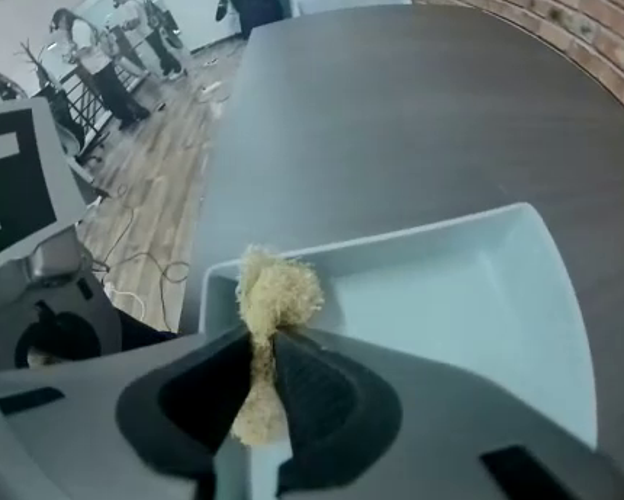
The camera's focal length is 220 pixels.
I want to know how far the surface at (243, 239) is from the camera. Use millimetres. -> About 167 mm from the camera.
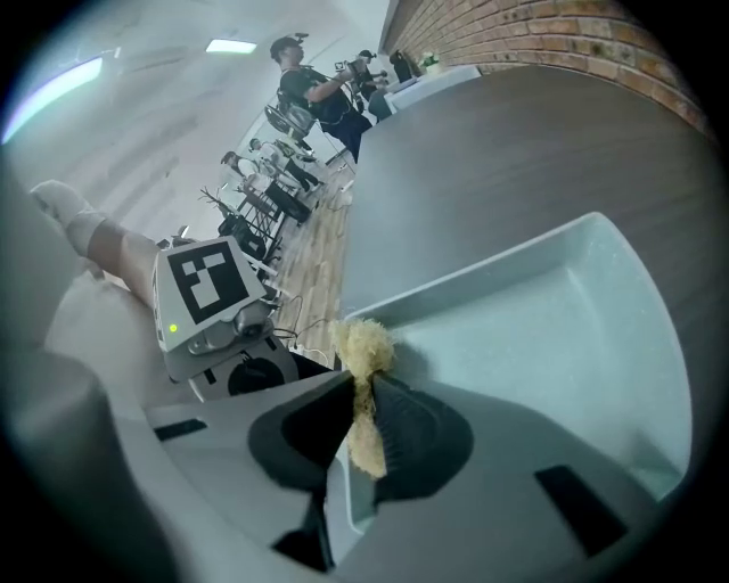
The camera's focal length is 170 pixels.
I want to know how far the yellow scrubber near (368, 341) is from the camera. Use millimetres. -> About 111 mm from the camera.
